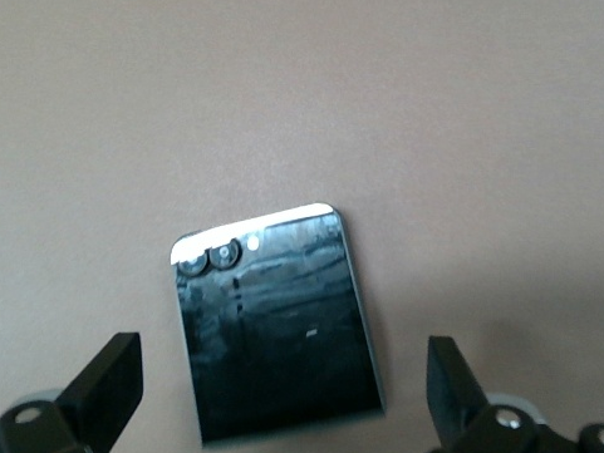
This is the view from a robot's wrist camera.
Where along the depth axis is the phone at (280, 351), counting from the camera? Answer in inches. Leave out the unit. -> 7.6
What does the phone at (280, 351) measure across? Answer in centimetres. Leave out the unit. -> 7.3
